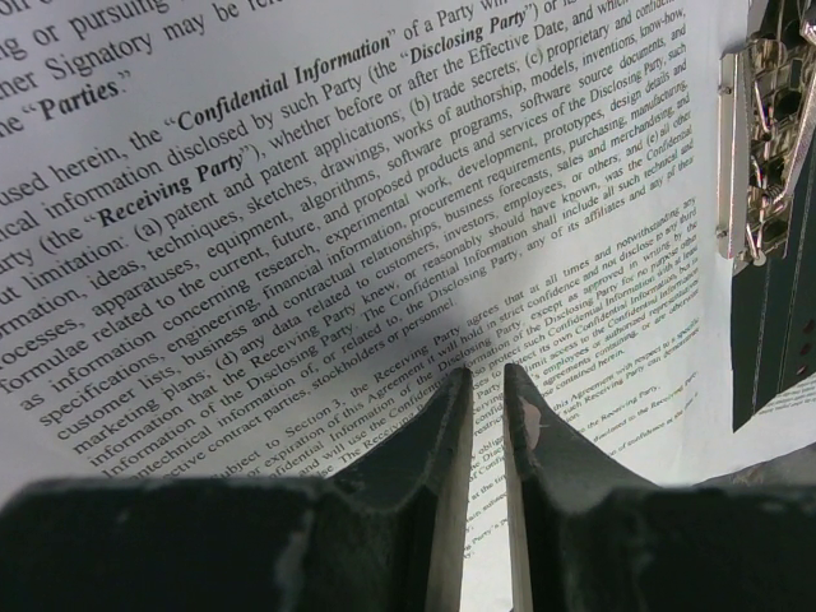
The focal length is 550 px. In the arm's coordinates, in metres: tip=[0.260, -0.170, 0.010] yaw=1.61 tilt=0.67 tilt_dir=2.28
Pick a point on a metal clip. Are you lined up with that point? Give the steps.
Metal clip: pixel (777, 73)
Going straight down, the gripper lands at: (476, 369)
Error right in the image ≈ 0.100 m
Error up in the image ≈ 0.072 m
Image right, in the arm's axes = (cos(yaw), sin(yaw)) = (cos(1.61), sin(1.61)) = (-0.039, 0.999)
Image up, in the arm's axes = (-sin(yaw), cos(yaw)) = (-0.999, -0.039)
Move = error right × image right + error up × image up = 0.100 × (-0.039, 0.999) + 0.072 × (-0.999, -0.039) = (-0.076, 0.097) m
Goal = tip + move = (0.260, -0.170) + (-0.076, 0.097) = (0.184, -0.073) m
Length of the move = √((-0.076)² + 0.097²) = 0.123 m
Lined up (within 0.02 m)? 0.123 ≥ 0.02, so no
